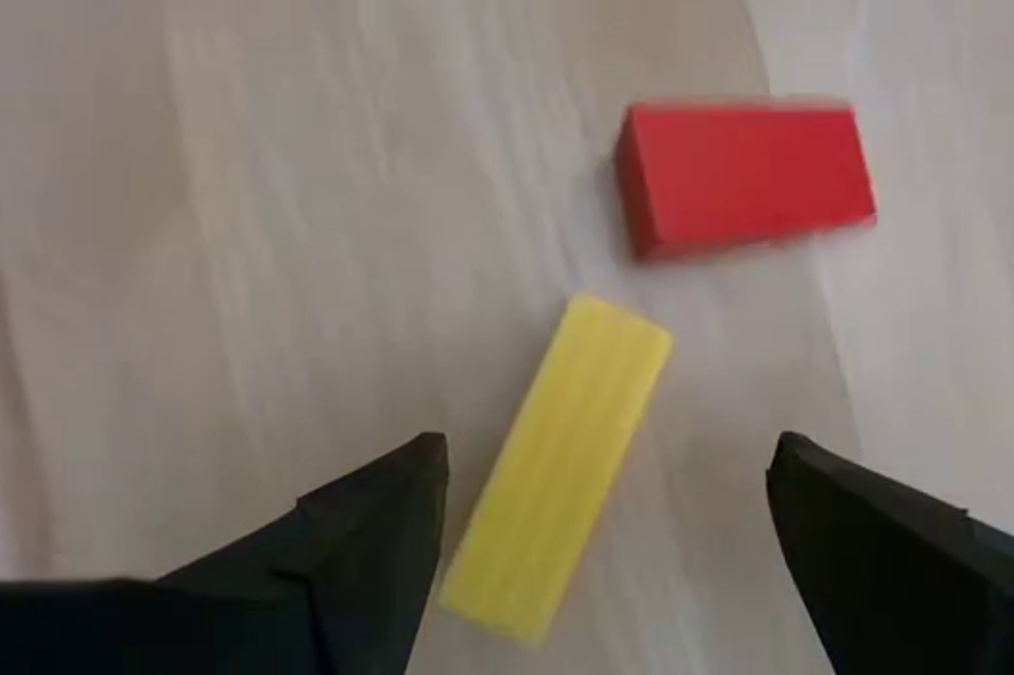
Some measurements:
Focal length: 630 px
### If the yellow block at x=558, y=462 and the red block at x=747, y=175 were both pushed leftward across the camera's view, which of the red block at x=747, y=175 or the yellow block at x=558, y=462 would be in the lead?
The yellow block.

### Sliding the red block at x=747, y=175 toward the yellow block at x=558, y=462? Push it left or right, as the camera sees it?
Left.

